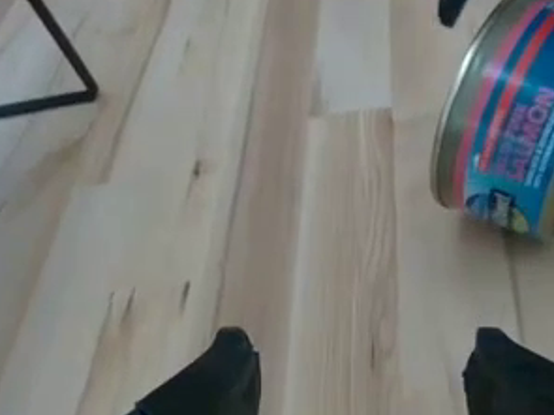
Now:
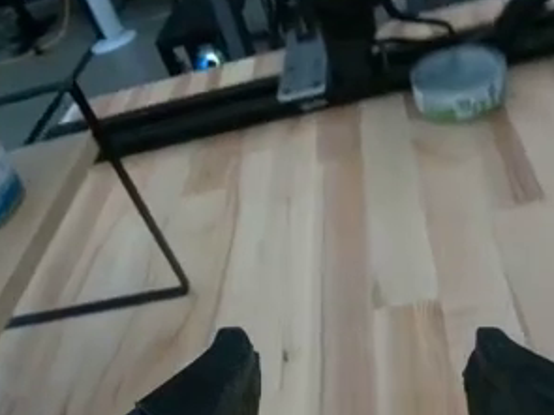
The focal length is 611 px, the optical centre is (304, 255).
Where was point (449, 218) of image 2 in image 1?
[420, 12]
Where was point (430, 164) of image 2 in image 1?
out of view
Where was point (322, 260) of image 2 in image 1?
[257, 60]
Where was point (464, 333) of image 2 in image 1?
[417, 146]
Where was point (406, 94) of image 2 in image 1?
out of view
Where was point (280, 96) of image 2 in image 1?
out of view
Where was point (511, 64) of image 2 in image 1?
out of view
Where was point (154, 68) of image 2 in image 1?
out of view
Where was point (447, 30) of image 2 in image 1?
out of view
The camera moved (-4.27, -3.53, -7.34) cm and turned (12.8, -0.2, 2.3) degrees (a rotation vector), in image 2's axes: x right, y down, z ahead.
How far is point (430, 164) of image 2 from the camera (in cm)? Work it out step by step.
Match in image 1: out of view, so can't triangulate
Estimated depth ≈ 50.7 cm
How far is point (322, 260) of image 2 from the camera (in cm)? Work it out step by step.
Match in image 1: (257, 60)
Lens distortion: small
Corrected for the turn = (257, 60) rotated by (-12.8, 0.2, -2.3) degrees = (256, 204)
Disparity in x = 256 - 322 = -66 px
Pixels from centre = 256 - 304 = -48 px
Depth = (focal length * move right - pixels from centre * move ahead) / disparity = (611 * (-4.27) - (-48) * (-7.34)) / (-66) = (-2608.97 - 352.32) / (-66) = -2961.29 / (-66) = 44.9 cm
